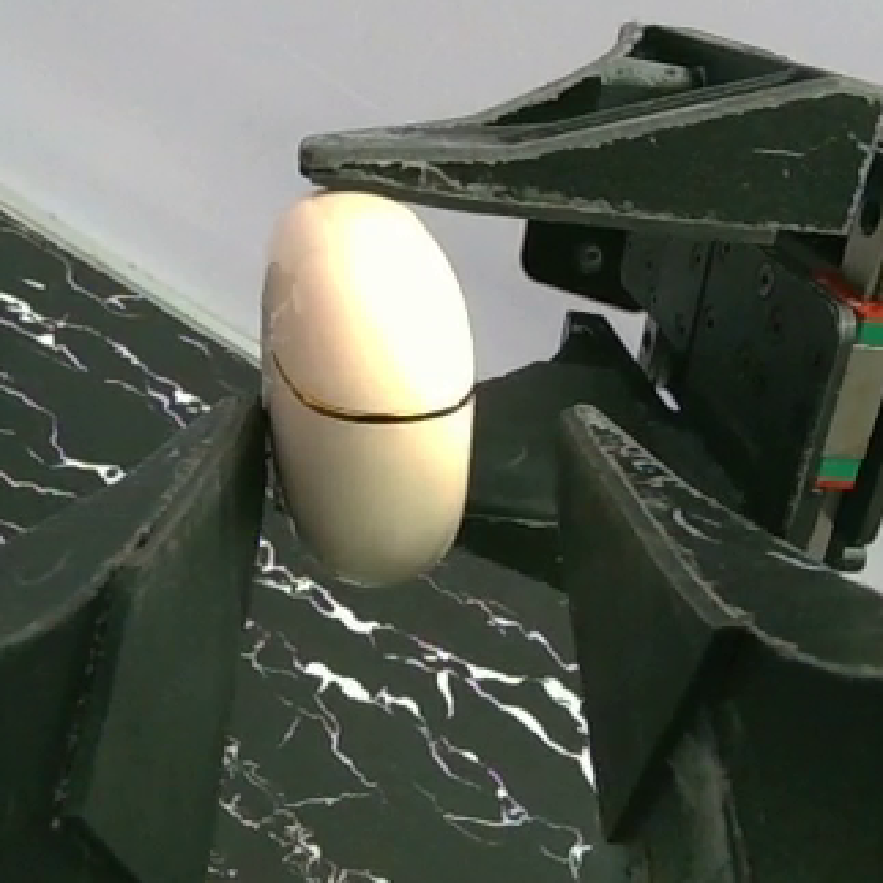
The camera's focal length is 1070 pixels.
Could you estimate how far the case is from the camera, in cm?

12.0 centimeters.

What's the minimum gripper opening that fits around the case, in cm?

2.5 centimeters.

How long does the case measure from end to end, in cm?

4.8 centimeters.

